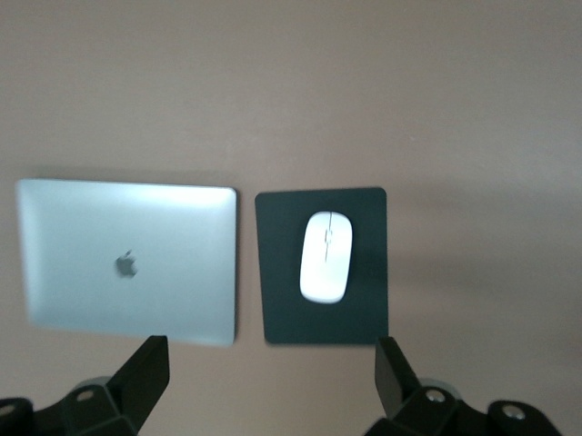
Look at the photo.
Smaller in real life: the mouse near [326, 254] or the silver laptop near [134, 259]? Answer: the mouse
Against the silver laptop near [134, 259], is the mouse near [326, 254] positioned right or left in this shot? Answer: right
